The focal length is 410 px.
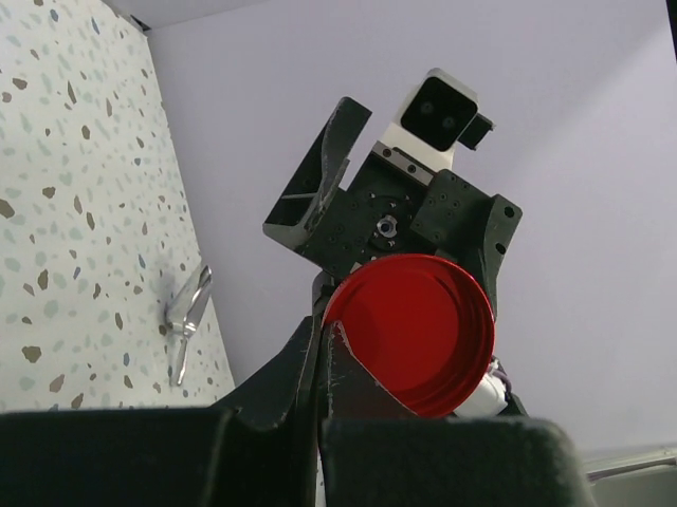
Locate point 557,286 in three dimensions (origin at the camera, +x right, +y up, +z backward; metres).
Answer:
(0.410, -0.058, -0.789)

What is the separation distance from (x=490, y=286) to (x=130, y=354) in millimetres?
441

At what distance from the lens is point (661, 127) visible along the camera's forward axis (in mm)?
747

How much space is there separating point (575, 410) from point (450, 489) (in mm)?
952

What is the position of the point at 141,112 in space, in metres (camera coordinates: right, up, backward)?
(-0.318, 0.225, -0.637)

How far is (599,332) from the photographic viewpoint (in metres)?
0.797

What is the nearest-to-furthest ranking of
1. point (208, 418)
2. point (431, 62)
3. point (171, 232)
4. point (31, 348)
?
point (208, 418) → point (31, 348) → point (171, 232) → point (431, 62)

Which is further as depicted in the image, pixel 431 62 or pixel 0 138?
pixel 431 62

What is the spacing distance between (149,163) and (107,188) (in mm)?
137

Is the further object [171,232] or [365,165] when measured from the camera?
[171,232]

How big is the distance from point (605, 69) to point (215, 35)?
719 mm

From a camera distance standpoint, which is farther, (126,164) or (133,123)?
(133,123)

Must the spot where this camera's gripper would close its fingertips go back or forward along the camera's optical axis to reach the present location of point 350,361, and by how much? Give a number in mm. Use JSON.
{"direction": "back", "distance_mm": 49}

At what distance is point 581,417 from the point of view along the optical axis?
817 mm

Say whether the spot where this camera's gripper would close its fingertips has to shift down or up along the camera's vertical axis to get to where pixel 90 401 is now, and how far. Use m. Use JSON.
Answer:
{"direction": "down", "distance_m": 0.120}

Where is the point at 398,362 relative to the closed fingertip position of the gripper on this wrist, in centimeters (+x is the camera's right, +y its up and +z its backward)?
(2.8, -1.5, -0.5)

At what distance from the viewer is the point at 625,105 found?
2.443ft

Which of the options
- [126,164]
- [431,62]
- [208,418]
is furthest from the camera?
[431,62]

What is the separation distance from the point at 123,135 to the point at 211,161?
220 millimetres

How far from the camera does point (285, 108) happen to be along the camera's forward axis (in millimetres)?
776

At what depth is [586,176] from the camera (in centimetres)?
76.5

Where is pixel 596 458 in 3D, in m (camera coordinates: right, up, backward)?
(0.511, -0.412, -0.830)

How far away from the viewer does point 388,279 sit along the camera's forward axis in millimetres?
145

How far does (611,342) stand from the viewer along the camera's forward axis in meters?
0.799

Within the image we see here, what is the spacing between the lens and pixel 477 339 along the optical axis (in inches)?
5.98

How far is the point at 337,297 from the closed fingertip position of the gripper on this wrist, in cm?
1.3

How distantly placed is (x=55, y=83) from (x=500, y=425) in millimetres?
571
